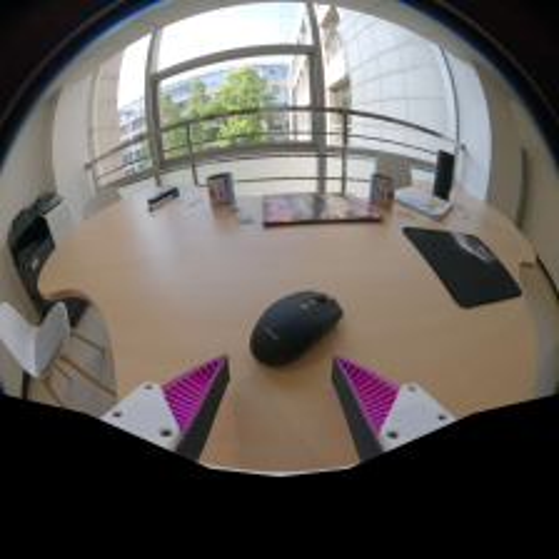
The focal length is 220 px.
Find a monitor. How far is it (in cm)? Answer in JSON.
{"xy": [442, 175], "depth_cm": 60.0}
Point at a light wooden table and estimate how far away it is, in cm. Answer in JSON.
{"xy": [200, 263], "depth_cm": 35.3}
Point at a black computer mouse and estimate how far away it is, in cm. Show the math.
Pixel: (295, 325)
Edges: (274, 305), (311, 346)
Apparent size = sqrt((311 - 274)^2 + (346 - 305)^2) = 55 px
True size ≈ 5.4 cm
Distance = focal length * true size / apparent size = 220 * 5.4 / 55 = 21.6 cm
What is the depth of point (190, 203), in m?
0.62
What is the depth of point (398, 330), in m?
0.23
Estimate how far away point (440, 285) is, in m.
0.28
